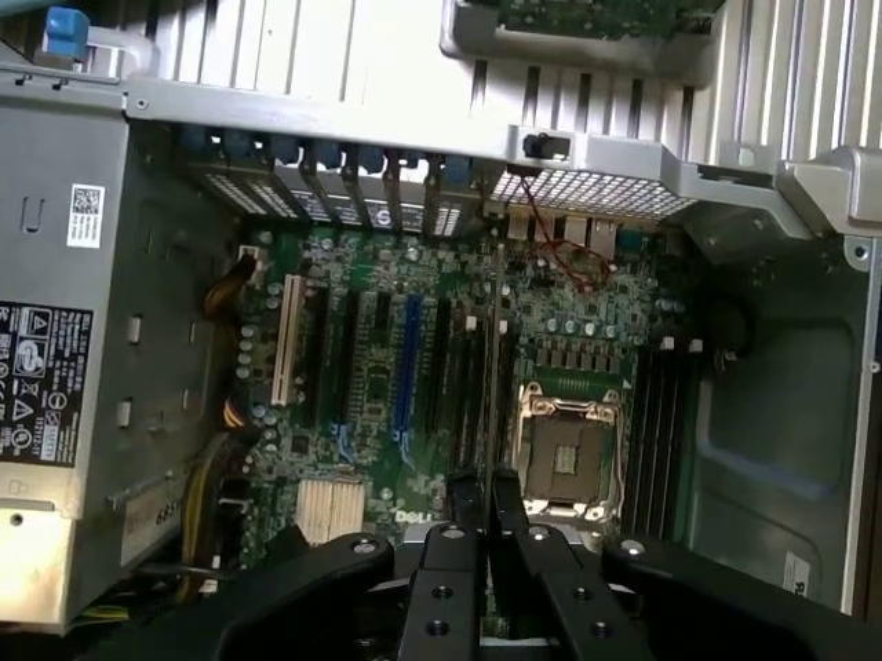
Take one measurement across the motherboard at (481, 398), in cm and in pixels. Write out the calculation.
Actual size ≈ 26.8 cm
Edge pixels: (235, 394), (631, 401)
Size in pixels = √((631 - 235)² + (401 - 394)²) = 396 px
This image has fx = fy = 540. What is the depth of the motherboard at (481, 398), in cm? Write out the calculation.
Distance from the camera = focal length × actual size / size in pixels = 540 × 26.8 / 396 = 36.5 cm
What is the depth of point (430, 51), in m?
0.40
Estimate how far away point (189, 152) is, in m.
0.26
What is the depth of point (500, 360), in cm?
37.1
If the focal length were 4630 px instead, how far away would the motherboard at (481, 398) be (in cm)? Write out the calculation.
Distance from the camera = focal length × actual size / size in pixels = 4630 × 26.8 / 396 = 313.3 cm
